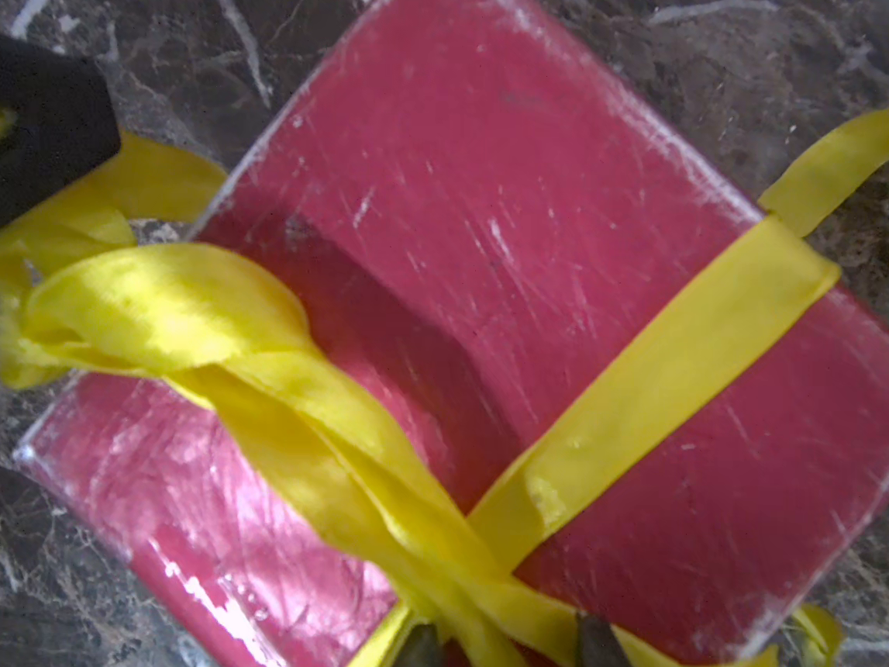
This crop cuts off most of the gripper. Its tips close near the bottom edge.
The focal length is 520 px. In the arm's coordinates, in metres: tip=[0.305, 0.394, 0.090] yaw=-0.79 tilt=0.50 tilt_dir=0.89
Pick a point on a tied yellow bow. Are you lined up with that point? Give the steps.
Tied yellow bow: at (177, 314)
Spot straight below the gripper: (508, 649)
Error right in the picture ≈ -0.053 m
Error up in the picture ≈ 0.055 m
Picture right, in the arm's axes = (cos(yaw), sin(yaw)) = (cos(-0.79), sin(-0.79)) = (0.704, -0.710)
Picture up, in the arm's axes = (-sin(yaw), cos(yaw)) = (0.710, 0.704)
Move = error right × picture right + error up × picture up = -0.053 × (0.704, -0.710) + 0.055 × (0.710, 0.704) = (0.002, 0.076) m
Target = tip + move = (0.305, 0.394) + (0.002, 0.076) = (0.307, 0.470) m
Length of the move = √(0.002² + 0.076²) = 0.076 m
Lined up (within 0.02 m)? 0.076 ≥ 0.02, so no
